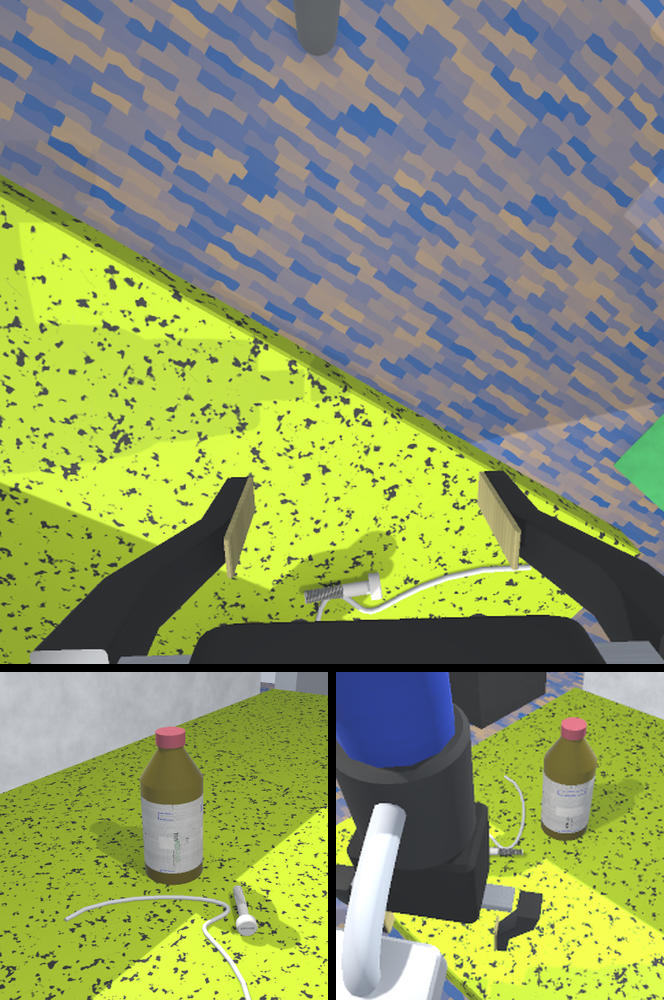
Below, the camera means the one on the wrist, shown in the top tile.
Current distance from fingertips to the bolt, in meters? approx. 0.236 meters
